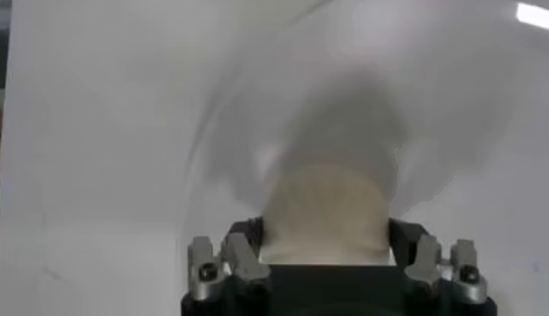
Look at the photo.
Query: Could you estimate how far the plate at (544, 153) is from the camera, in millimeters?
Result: 228
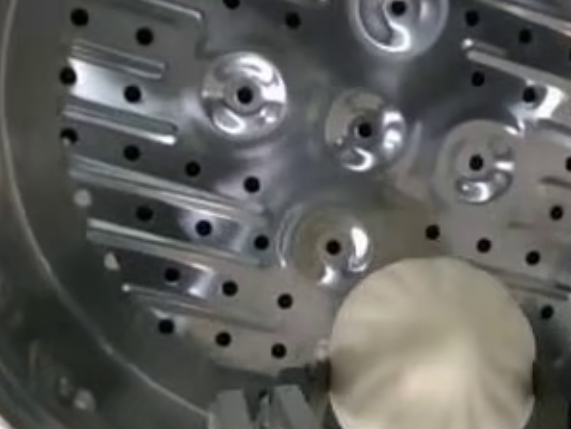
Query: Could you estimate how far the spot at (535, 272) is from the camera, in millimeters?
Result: 278
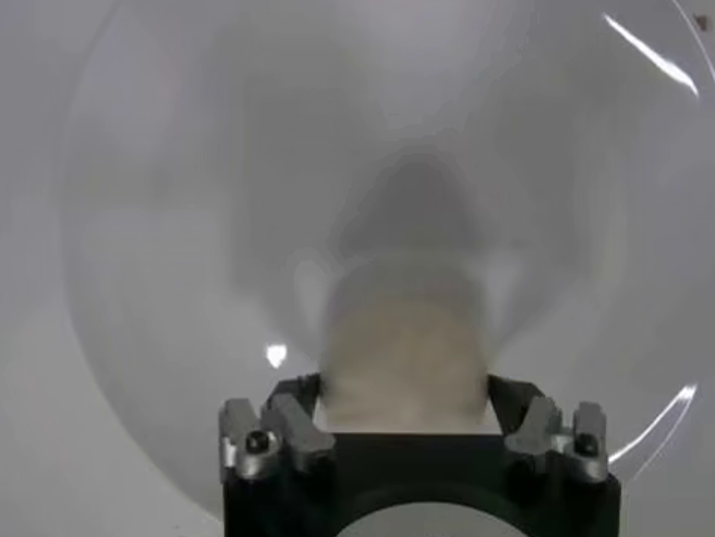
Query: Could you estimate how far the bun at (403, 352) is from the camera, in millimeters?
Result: 237
